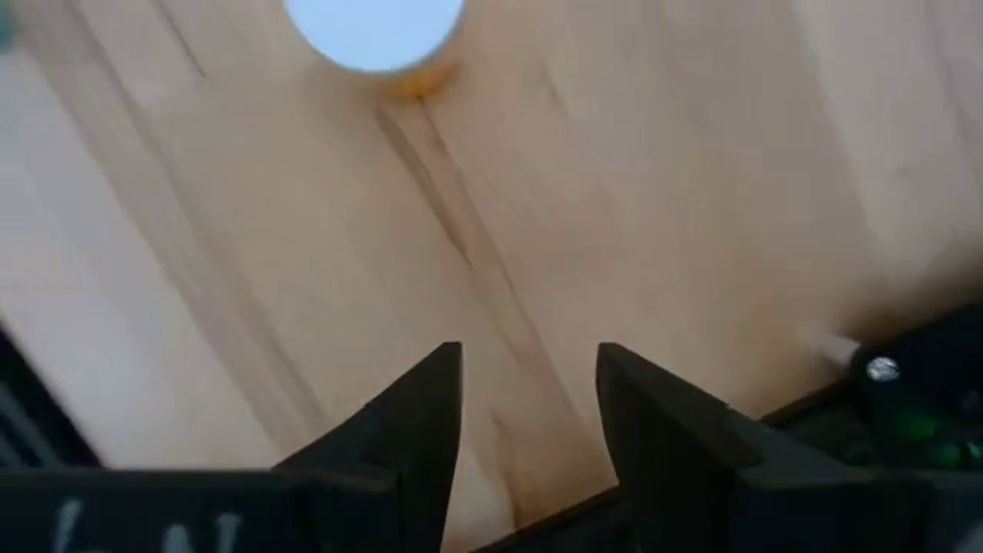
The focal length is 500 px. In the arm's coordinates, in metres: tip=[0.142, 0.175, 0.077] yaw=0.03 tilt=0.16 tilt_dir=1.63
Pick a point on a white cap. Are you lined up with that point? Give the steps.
White cap: at (377, 36)
Where the gripper would land: (517, 278)
Gap right in the picture: about -0.037 m
Gap up in the picture: about 0.073 m
Picture right, in the arm's axes = (cos(yaw), sin(yaw)) = (cos(0.03), sin(0.03)) = (1.000, 0.030)
Picture up, in the arm's axes = (-sin(yaw), cos(yaw)) = (-0.030, 1.000)
Move = gap right * picture right + gap up * picture up = -0.037 * (1.000, 0.030) + 0.073 * (-0.030, 1.000) = (-0.039, 0.072) m
Goal = tip + move = (0.142, 0.175) + (-0.039, 0.072) = (0.103, 0.247) m
Length of the move = sqrt((-0.039)^2 + 0.072^2) = 0.082 m
Lined up (within 0.02 m)? 0.082 >= 0.02, so no
